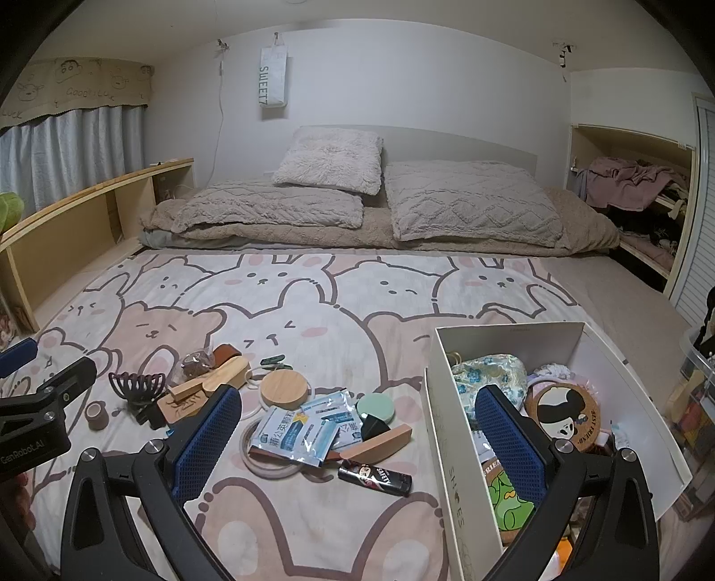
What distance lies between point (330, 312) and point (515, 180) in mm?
922

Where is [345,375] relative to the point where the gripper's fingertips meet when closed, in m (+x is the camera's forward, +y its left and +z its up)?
(0.270, 0.022, -0.063)

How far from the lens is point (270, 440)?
0.919ft

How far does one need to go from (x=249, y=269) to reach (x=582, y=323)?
29.37 inches

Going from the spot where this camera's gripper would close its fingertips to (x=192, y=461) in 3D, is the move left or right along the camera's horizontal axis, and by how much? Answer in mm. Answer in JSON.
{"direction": "left", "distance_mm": 53}

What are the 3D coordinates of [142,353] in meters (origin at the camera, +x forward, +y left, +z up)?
(0.406, 0.420, -0.088)

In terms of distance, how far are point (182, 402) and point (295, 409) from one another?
0.554 feet

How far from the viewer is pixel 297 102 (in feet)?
3.048

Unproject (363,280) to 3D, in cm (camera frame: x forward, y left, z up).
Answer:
(64.6, -0.7, 6.4)

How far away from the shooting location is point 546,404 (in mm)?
245

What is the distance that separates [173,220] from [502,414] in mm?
1061

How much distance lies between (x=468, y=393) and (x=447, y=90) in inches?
49.12

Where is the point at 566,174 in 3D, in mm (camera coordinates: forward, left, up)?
(1046, -1111, 722)

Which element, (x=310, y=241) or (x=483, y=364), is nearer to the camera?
(x=483, y=364)

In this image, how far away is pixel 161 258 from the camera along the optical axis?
2.374 feet

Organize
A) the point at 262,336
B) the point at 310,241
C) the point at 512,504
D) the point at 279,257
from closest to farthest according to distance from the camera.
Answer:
1. the point at 512,504
2. the point at 262,336
3. the point at 279,257
4. the point at 310,241

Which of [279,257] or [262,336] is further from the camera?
[279,257]

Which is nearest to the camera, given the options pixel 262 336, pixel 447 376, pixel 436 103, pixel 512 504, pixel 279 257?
pixel 512 504

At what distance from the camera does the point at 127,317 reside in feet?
1.583

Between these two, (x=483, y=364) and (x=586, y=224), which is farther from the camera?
(x=586, y=224)

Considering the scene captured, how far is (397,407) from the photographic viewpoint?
351 millimetres

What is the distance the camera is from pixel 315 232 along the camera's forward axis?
2.681 ft

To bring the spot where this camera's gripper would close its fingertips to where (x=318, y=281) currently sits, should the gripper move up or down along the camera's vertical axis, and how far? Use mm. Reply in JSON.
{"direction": "up", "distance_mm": 99}

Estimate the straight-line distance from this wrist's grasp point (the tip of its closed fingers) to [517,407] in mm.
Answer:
196

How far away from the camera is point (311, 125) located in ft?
3.261

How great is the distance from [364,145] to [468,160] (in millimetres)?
502

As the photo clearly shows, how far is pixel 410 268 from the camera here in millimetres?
708
